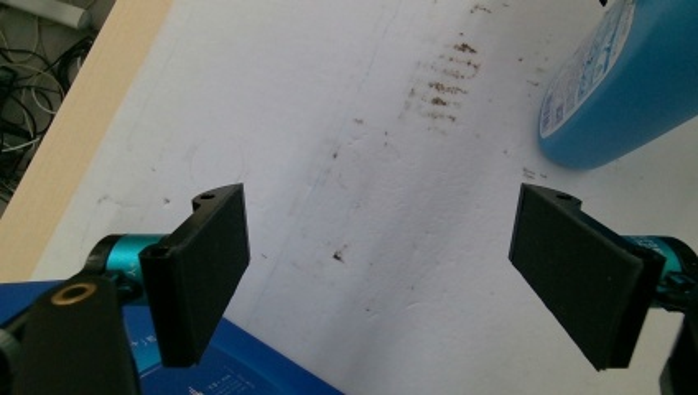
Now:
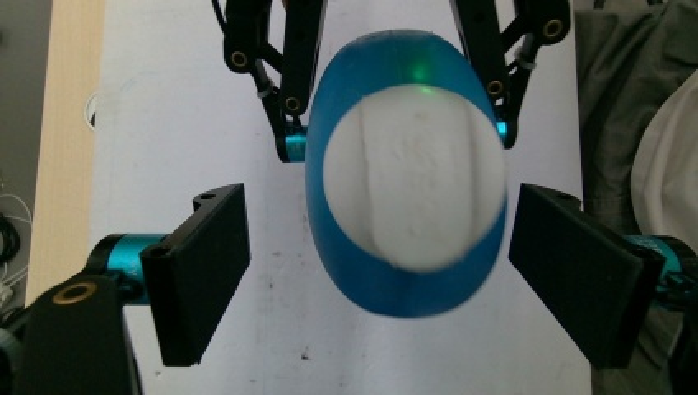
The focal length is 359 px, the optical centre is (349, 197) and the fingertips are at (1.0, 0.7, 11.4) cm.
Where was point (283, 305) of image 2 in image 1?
[340, 184]
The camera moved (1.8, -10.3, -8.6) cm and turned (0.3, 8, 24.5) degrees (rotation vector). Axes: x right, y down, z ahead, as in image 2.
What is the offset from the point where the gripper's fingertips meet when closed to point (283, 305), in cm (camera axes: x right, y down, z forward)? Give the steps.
In image 1: (340, 184)
Lens distortion: small
Without the rotation = (340, 184) rotated by (-0.3, -8, -24.5) degrees = (287, 201)
Disparity in y = 201 - 305 = -104 px
Pixels from centre = 201 - 197 = 4 px
Depth = (focal length * move down - pixels from centre * move ahead) / disparity = (359 * (-10.3) - 4 * (-8.6)) / (-104) = (-3697.7 - (-34.4)) / (-104) = -3663.3 / (-104) = 35.2 cm
Right of the camera = (x - centre x) * depth / focal length = (283 - 349) * 35.2 / 359 = -6.5 cm
Down from the camera = (y - centre y) * depth / focal length = (305 - 197) * 35.2 / 359 = 10.6 cm
From the fingertips = (right, down, depth) - fingertips = (-6.5, 10.6, 35.2) - (1.0, 0.7, 11.4) = (-7.5, 9.9, 23.8) cm
If I closed now, would that point be between the fingertips? no
